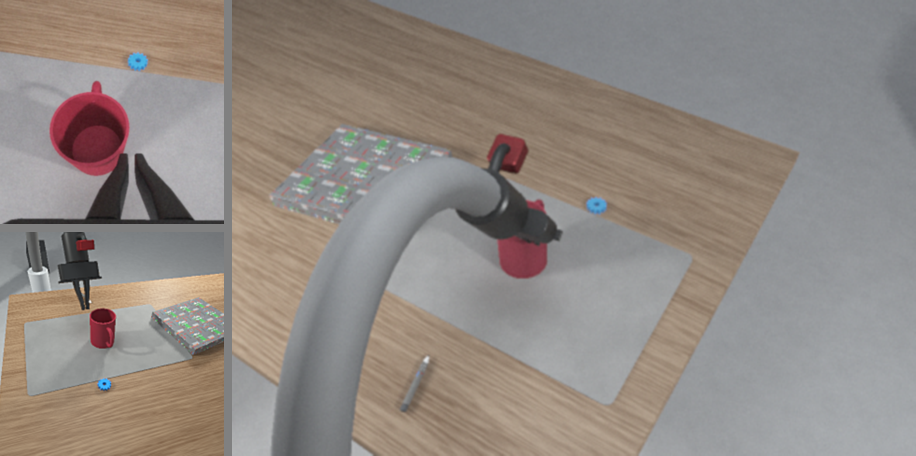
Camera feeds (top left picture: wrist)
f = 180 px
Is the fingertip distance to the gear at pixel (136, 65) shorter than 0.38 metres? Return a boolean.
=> true
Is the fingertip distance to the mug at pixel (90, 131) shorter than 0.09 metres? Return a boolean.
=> false
